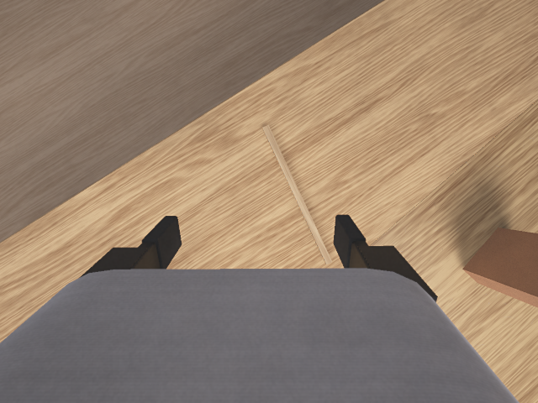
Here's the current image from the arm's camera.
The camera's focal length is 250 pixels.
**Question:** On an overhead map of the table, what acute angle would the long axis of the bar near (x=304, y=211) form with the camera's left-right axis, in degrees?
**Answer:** Roughly 65°

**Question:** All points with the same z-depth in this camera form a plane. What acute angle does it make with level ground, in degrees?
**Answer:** Roughly 5°

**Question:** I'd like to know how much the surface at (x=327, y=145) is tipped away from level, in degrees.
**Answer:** Roughly 0°

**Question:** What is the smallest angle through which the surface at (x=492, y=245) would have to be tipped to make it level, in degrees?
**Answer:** Roughly 90°

